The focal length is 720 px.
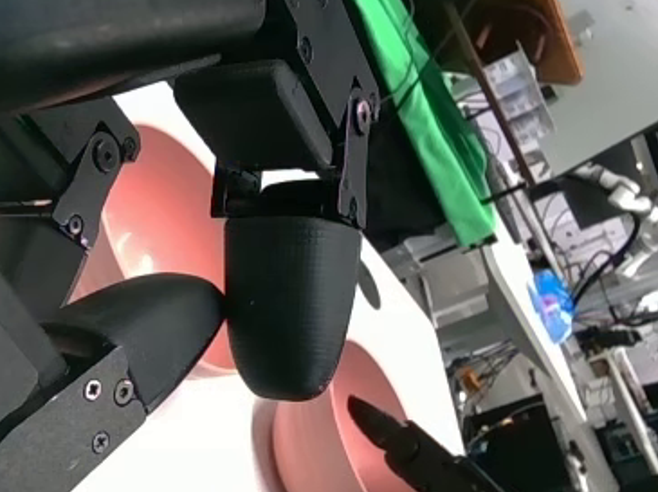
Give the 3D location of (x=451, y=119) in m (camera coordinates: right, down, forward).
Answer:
(0.194, -0.202, 1.151)

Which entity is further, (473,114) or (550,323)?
(550,323)

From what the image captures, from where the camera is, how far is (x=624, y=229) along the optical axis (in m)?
2.942

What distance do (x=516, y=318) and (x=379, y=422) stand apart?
3.490ft

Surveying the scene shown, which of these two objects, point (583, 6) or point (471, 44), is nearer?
point (471, 44)

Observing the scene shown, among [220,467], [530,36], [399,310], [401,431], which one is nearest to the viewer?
[220,467]

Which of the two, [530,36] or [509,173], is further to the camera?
[509,173]

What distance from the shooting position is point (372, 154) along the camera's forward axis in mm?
1086

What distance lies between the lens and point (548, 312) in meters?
1.547

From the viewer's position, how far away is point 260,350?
0.460 feet

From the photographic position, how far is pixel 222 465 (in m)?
0.360

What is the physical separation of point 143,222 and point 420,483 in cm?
19.7

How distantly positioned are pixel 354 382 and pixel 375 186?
0.651 meters

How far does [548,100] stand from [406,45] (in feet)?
2.260

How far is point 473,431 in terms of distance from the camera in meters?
2.969

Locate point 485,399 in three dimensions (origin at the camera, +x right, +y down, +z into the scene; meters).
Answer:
(0.696, 0.685, 3.283)

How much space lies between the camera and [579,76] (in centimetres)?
118.8

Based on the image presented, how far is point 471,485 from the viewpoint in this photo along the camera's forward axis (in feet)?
1.166

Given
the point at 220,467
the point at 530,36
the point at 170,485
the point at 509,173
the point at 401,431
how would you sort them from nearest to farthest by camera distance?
the point at 170,485 → the point at 220,467 → the point at 401,431 → the point at 530,36 → the point at 509,173

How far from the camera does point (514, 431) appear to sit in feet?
9.127

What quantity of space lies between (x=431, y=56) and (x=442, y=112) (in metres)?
0.101

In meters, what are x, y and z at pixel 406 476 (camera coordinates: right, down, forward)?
(0.040, 0.121, 0.385)

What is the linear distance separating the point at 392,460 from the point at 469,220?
0.808 m
